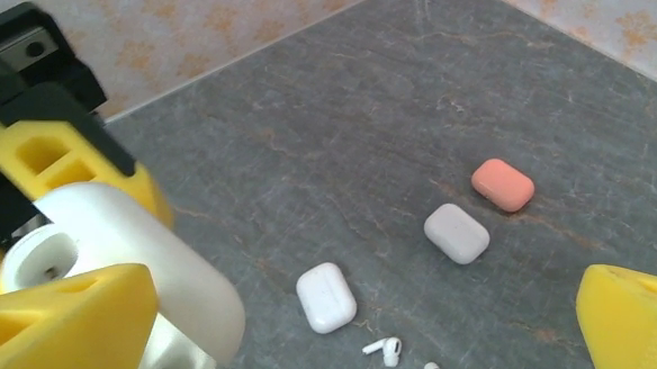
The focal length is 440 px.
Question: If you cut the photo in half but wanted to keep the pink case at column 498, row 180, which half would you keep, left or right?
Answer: right

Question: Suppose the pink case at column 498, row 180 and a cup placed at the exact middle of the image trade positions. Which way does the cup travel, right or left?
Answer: right

